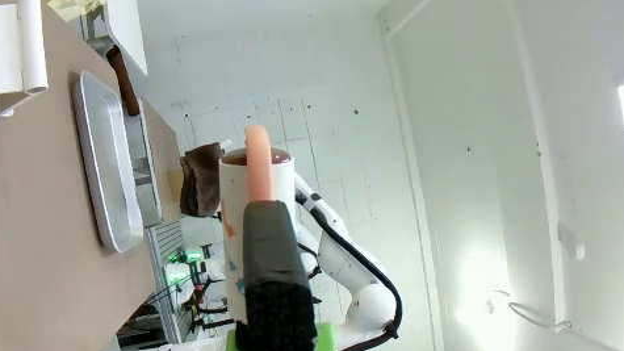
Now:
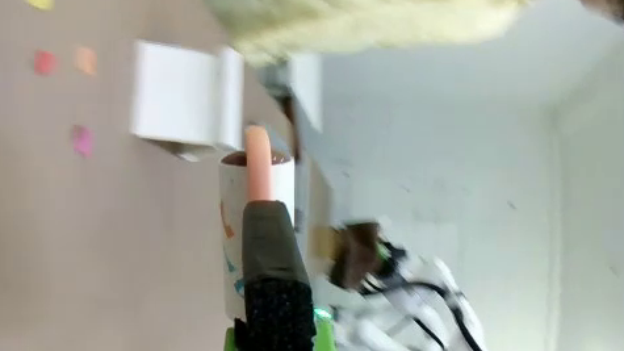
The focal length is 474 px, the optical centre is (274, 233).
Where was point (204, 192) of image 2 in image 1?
[34, 148]
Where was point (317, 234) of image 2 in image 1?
[169, 179]
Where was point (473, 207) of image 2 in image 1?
[318, 119]
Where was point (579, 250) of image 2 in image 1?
[431, 138]
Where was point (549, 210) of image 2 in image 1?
[394, 107]
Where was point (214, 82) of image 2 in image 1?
[17, 28]
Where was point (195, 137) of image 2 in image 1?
[8, 88]
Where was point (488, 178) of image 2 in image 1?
[326, 88]
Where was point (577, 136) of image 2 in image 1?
[408, 31]
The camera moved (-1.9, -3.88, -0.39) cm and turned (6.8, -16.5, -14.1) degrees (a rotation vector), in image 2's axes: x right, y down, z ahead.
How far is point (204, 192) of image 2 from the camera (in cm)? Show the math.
Match in image 1: (34, 148)
Lens distortion: too large to triangulate
Depth: about 67.5 cm
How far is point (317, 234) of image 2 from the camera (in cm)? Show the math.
Match in image 1: (169, 179)
Lens distortion: small
Without the rotation = (169, 179) rotated by (-6.8, 16.5, 14.1) degrees = (315, 229)
Parallax in y = 229 - 234 = -5 px, too small to triangulate
Depth: about 268.1 cm
